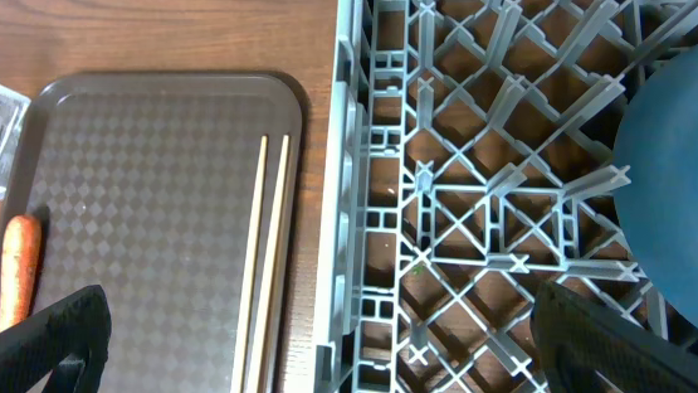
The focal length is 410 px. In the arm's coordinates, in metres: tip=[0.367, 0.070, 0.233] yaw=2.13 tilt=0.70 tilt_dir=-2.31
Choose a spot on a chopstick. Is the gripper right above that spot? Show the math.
Chopstick: pixel (248, 280)
Going straight down, the gripper lands at: (391, 287)
Gap right in the picture ≈ -0.121 m
Gap up in the picture ≈ 0.003 m
Picture right, in the arm's axes = (cos(yaw), sin(yaw)) = (cos(2.13), sin(2.13)) = (-0.531, 0.848)
Picture up, in the arm's axes = (-sin(yaw), cos(yaw)) = (-0.848, -0.531)
Move = gap right · picture right + gap up · picture up = -0.121 · (-0.531, 0.848) + 0.003 · (-0.848, -0.531) = (0.062, -0.104) m
Target = tip + move = (0.367, 0.070) + (0.062, -0.104) = (0.429, -0.034) m
Length of the move = √(0.062² + (-0.104)²) = 0.121 m
Lined up (within 0.02 m)? 0.121 ≥ 0.02, so no
